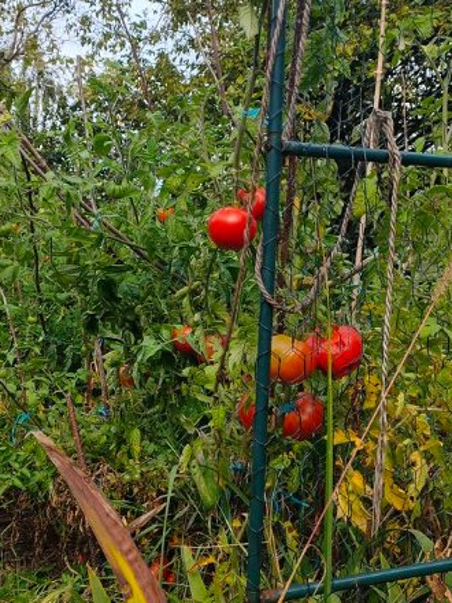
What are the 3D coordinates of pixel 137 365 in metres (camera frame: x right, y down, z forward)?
(-0.21, 0.15, 1.99)

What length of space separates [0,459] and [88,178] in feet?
2.58

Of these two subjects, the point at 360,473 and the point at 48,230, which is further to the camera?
the point at 48,230

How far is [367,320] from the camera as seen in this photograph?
1.81m

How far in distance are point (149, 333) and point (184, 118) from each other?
3.62ft

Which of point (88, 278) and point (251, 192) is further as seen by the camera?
point (88, 278)

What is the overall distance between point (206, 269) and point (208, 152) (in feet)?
1.01

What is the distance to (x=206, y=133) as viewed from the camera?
2.26 m

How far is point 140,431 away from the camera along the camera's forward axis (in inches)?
86.5

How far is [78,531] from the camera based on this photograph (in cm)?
217

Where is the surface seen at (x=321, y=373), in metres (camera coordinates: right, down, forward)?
(0.16, 0.12, 1.43)

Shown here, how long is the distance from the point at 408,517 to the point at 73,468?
0.76 meters

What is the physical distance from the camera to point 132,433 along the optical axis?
212cm

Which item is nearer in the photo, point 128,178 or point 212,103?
point 128,178

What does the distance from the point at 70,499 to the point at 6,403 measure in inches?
16.5

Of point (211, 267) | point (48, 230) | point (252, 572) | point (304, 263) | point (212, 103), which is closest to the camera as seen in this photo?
point (252, 572)

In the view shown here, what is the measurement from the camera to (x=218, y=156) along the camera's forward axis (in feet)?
6.91

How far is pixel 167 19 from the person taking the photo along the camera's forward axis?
5355mm

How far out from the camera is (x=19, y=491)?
232cm

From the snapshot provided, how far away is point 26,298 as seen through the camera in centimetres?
260

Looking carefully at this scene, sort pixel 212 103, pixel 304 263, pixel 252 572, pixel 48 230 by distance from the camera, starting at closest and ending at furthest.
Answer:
pixel 252 572 → pixel 304 263 → pixel 48 230 → pixel 212 103

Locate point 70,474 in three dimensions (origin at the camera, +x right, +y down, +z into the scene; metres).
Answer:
(-0.24, 0.27, 1.28)

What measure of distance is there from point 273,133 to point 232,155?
0.74m
